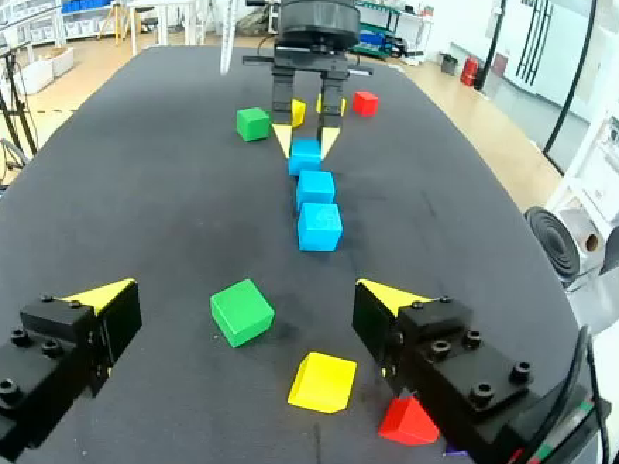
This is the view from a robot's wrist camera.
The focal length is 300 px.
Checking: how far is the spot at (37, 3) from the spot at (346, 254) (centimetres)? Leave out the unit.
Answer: 550.8
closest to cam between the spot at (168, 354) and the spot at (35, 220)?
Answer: spot at (168, 354)
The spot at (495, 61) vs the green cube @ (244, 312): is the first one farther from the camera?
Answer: Yes
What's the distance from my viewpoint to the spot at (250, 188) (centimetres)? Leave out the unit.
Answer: 29.3
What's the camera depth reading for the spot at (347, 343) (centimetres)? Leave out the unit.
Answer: 20.8
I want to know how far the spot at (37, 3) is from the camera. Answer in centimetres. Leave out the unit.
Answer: 197.5
